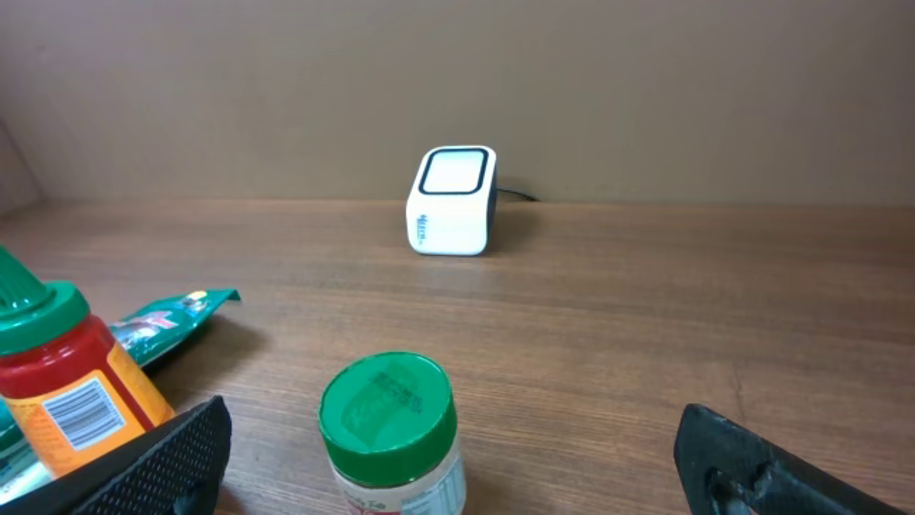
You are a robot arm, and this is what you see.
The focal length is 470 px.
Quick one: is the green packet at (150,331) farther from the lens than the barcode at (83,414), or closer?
farther
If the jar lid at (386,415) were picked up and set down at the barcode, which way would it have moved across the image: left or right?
left
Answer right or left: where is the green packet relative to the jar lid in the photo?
left
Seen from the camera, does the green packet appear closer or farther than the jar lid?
farther
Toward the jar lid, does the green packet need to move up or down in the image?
down
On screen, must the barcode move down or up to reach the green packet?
up
